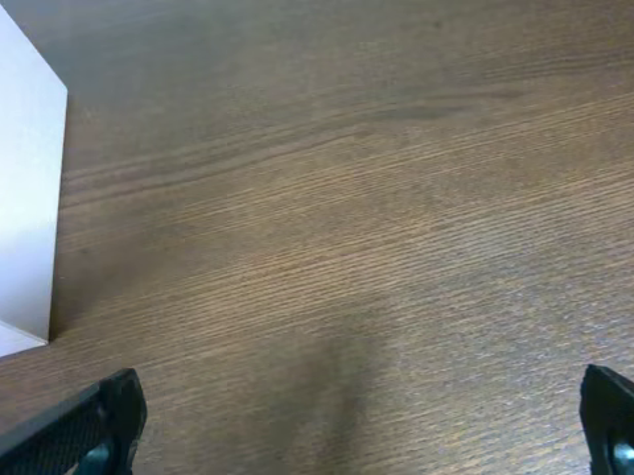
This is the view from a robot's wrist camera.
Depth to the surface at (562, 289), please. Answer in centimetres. around 18.7 cm
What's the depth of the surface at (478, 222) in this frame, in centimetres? around 21.0 cm
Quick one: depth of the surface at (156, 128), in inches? around 10.9 in
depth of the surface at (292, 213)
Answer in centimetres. around 22.9 cm
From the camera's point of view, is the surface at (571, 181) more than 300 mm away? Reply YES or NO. NO
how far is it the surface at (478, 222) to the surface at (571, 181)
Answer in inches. around 2.2 in
